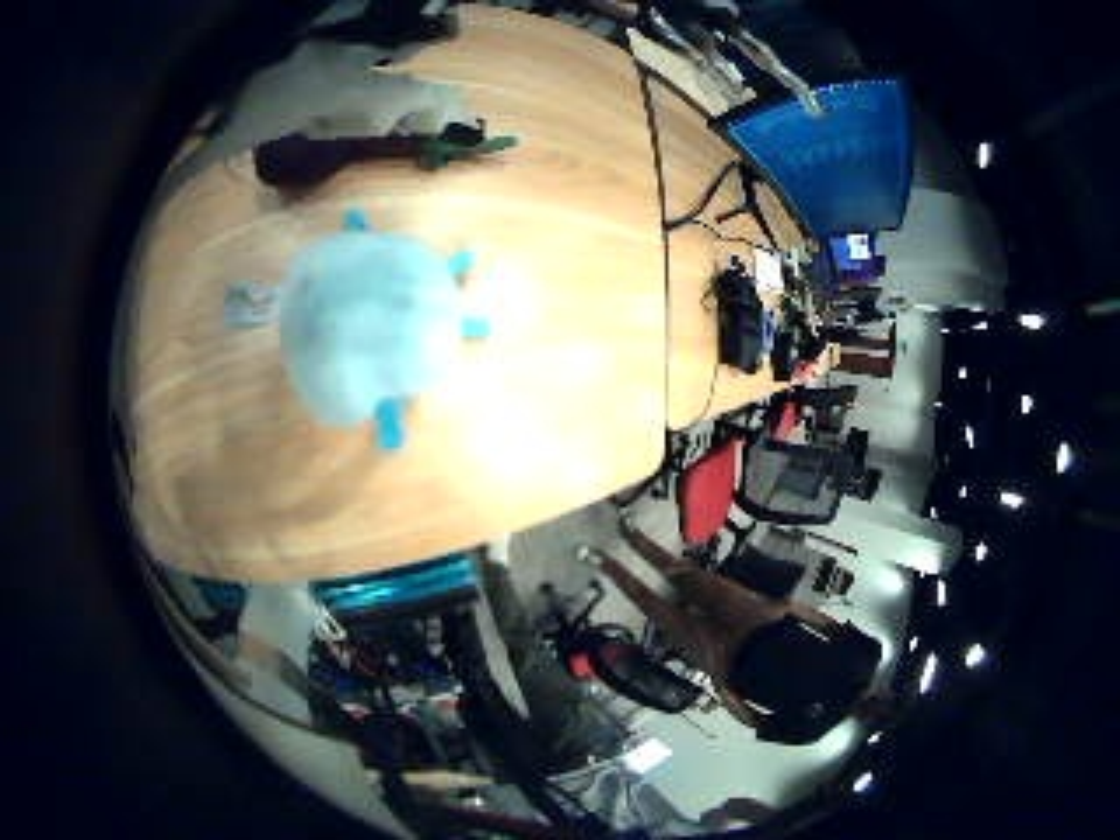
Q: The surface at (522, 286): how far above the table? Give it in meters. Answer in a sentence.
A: Relative to the table, the height of the surface at (522, 286) is 0.000 metres.
